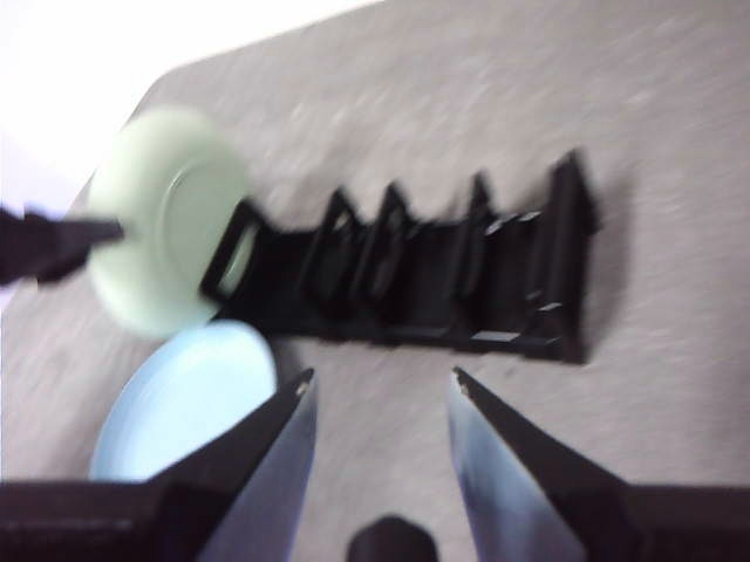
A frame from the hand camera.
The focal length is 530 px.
Is the green plate near [170, 180] farther from the gripper's fingertips than 25 cm, taking the shortest straight path? Reply YES or NO.
Answer:
YES
In the photo, do the fingertips sit to the right or to the left of the blue plate near [212, 374]?
Answer:
Right
How must the black rack near [488, 281] translate in the camera frame (left/right, up/down, forward/back) to arrive where the green plate near [170, 180] is?
Answer:
Left by 24.2 cm / up by 7.7 cm / forward by 0.2 cm
Would the gripper fingertips overshoot the blue plate near [212, 374] given a forward move of 70 cm? Reply YES or NO.
Answer:
YES
In the image, does the green plate near [170, 180] appear up or down from the blue plate near [212, 374]?
Answer:
Up
